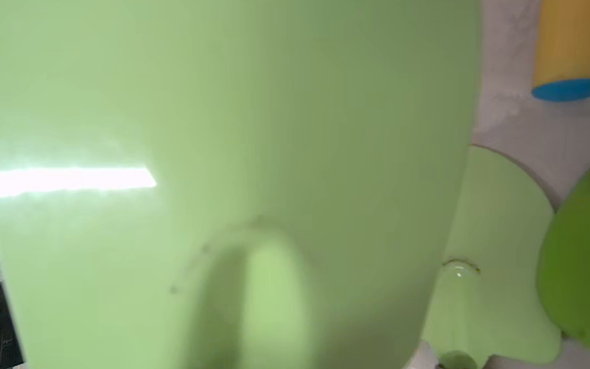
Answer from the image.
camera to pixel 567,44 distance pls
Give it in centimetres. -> 17.7 cm.
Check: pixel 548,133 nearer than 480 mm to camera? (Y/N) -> Y
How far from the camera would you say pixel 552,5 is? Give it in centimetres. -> Depth: 18.2 cm.
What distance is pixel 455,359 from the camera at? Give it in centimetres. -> It's 18.3 cm away.
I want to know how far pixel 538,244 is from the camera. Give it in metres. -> It's about 0.189 m away.
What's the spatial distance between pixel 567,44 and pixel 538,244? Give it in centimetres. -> 8.0 cm
